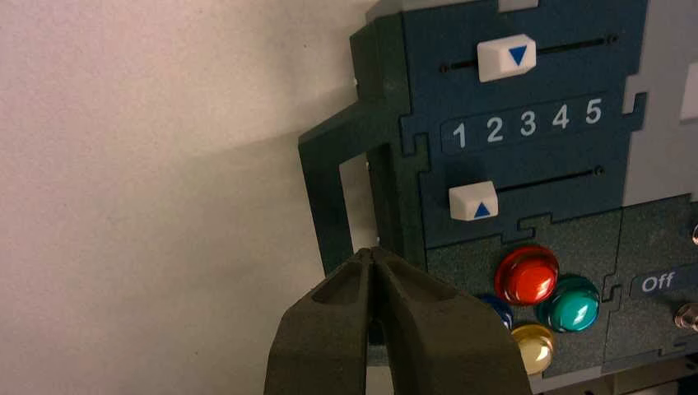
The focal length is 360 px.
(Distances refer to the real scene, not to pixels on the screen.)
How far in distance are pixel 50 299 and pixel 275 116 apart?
8.02 inches

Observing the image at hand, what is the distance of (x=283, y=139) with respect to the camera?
0.23 meters

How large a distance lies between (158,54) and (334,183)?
14.1cm

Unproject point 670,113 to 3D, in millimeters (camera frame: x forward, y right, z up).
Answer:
(160, 146, 39)

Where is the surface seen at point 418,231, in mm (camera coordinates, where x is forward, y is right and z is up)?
(164, 32, -15)

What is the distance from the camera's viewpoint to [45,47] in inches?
7.81

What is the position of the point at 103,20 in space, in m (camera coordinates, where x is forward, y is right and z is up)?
(0.197, -0.137, 0.100)

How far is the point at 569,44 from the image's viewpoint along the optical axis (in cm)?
14.3

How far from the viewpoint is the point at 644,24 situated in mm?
145

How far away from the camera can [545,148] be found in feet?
0.52

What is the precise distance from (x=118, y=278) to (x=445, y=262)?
0.22 meters

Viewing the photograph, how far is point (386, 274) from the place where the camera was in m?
0.11

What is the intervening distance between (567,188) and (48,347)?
0.35m

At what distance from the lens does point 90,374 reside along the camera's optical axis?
268 mm

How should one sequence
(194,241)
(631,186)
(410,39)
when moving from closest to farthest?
(410,39) → (631,186) → (194,241)

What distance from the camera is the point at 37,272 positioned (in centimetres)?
23.9

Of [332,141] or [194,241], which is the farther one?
[194,241]

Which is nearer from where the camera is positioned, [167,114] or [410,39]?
[410,39]

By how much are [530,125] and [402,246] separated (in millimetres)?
77

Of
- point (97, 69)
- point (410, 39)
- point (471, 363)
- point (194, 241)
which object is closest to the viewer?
point (471, 363)

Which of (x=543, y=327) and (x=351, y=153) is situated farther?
(x=543, y=327)

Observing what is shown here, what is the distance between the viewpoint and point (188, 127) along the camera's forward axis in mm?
222

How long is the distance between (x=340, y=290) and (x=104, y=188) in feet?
0.67
